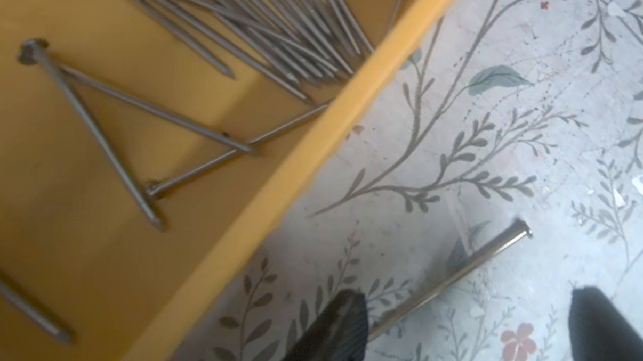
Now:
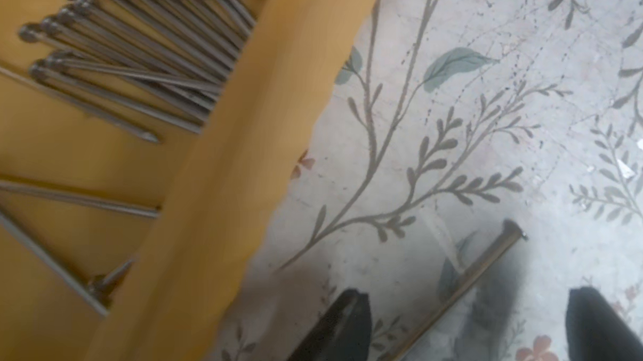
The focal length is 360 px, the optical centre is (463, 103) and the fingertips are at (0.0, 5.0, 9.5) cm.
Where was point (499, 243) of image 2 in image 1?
[506, 235]
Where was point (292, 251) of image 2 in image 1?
[328, 201]
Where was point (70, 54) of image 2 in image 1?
out of view
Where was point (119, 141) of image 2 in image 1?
[197, 67]
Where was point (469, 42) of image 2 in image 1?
[512, 63]
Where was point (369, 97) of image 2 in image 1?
[421, 87]
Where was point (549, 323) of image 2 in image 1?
[534, 314]
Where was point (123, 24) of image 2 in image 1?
out of view
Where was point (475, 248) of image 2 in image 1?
[485, 236]
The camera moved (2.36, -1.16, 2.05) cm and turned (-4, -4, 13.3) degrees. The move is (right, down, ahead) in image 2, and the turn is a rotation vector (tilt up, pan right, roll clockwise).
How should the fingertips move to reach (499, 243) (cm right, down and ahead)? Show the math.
In image 1: (506, 235)
Lens distortion: small
Without the rotation = (506, 235) rotated by (4, 4, -13.3) degrees = (557, 193)
Shift in x = 557 - 499 = 58 px
Pixels from centre = 557 - 463 = 94 px
Depth = (focal length · move right - pixels from centre · move ahead) / shift = (360 · 2.36 - 94 · 2.05) / 58 = (849.6 - 192.7) / 58 = 656.9 / 58 = 11.3 cm
Right of the camera ≈ 1.1 cm
Down from the camera ≈ 4.1 cm
From the fingertips = (right, down, depth) - fingertips = (1.1, 4.1, 11.3) - (0.0, 5.0, 9.5) = (1.1, -0.9, 1.8) cm
If I closed now, would that point be between the fingertips? no
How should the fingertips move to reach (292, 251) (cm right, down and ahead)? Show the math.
In image 1: (328, 201)
Lens distortion: small
Without the rotation = (328, 201) rotated by (4, 4, -13.3) degrees = (380, 197)
Shift in x = 380 - 292 = 88 px
Pixels from centre = 380 - 463 = -83 px
Depth = (focal length · move right - pixels from centre · move ahead) / shift = (360 · 2.36 - (-83) · 2.05) / 88 = (849.6 - (-170.15)) / 88 = 1019.75 / 88 = 11.6 cm
Right of the camera ≈ -5.5 cm
Down from the camera ≈ 4.5 cm
From the fingertips = (right, down, depth) - fingertips = (-5.5, 4.5, 11.6) - (0.0, 5.0, 9.5) = (-5.5, -0.5, 2.1) cm
If I closed now, would that point be between the fingertips? no
